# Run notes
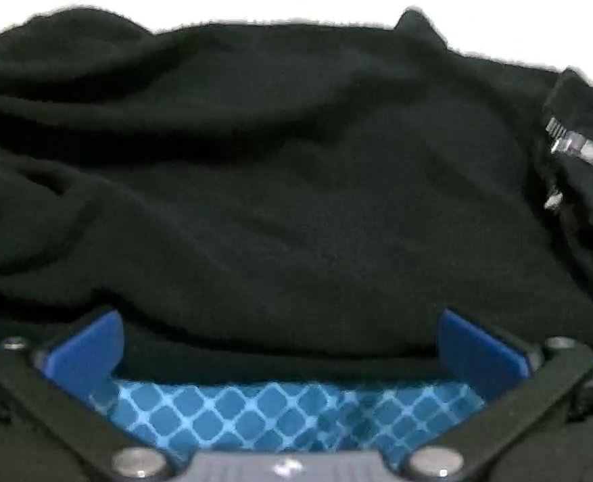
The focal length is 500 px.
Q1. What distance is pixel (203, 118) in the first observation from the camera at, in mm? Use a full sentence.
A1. The camera sees pixel (203, 118) in the first observation at a depth of 233 millimetres.

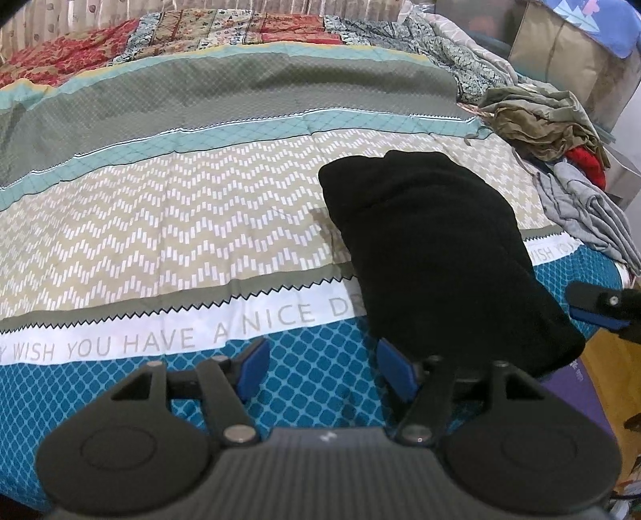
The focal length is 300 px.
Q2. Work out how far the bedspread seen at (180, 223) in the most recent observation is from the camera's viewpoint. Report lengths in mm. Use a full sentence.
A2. The picture puts the bedspread seen at (180, 223) in the most recent observation at a depth of 304 millimetres.

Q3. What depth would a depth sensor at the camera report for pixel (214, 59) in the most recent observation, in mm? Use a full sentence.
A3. Pixel (214, 59) in the most recent observation sits 481 millimetres from the camera.

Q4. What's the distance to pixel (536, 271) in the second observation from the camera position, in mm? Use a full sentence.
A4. Measured from the camera, pixel (536, 271) in the second observation is 306 millimetres away.

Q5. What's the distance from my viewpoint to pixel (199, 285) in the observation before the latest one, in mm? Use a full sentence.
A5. Pixel (199, 285) in the observation before the latest one sits 183 millimetres from the camera.

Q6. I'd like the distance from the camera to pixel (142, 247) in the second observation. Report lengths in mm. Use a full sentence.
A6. The depth at pixel (142, 247) in the second observation is 276 millimetres.

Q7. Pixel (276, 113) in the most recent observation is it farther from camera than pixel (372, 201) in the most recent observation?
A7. Yes.

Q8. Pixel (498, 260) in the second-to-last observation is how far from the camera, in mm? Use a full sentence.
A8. The z-distance from the camera to pixel (498, 260) in the second-to-last observation is 233 millimetres.

